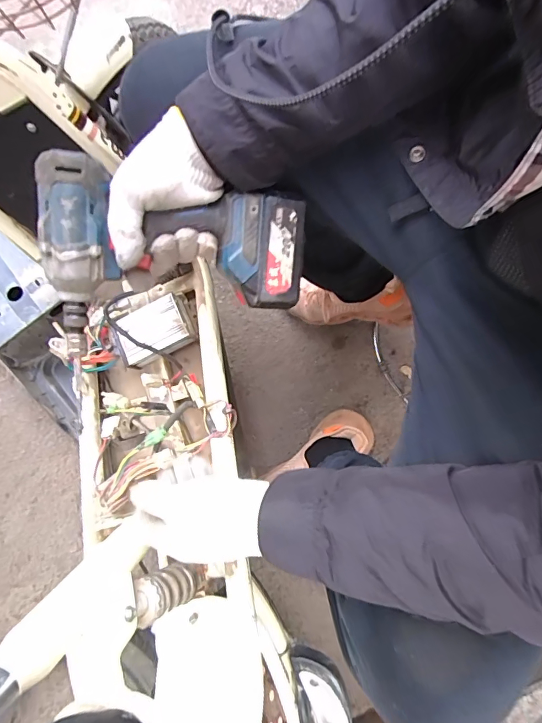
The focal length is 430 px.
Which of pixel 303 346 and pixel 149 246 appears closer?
pixel 149 246

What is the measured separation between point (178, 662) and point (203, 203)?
0.539m

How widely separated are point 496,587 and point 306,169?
0.372 metres

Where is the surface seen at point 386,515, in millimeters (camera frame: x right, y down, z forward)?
(80, 106, 296)

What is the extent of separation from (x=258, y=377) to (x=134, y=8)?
2.868ft

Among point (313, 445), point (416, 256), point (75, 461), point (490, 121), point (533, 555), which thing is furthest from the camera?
point (75, 461)

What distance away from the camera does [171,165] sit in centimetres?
37.7

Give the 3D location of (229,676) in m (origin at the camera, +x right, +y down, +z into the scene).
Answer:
(-0.050, 0.376, 0.511)

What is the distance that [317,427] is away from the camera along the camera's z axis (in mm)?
811

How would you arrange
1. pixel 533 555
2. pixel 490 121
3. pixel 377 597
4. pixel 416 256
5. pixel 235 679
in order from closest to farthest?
1. pixel 533 555
2. pixel 377 597
3. pixel 490 121
4. pixel 416 256
5. pixel 235 679

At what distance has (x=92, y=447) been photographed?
590mm

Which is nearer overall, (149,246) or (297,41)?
(297,41)

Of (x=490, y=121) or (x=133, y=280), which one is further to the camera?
(x=133, y=280)

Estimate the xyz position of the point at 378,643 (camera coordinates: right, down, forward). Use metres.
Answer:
(0.079, 0.207, 0.315)

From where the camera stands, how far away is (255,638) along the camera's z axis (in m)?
0.520

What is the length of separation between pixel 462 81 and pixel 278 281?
0.731 ft

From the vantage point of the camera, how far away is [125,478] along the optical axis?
1.698ft

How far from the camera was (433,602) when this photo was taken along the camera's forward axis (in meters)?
0.281

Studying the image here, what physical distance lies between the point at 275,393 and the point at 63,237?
1.735ft

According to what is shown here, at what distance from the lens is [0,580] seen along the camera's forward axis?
765 mm

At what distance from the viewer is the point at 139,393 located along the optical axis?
0.650 m

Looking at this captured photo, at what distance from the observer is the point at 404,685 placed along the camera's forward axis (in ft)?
0.966

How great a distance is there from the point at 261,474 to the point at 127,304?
392 millimetres
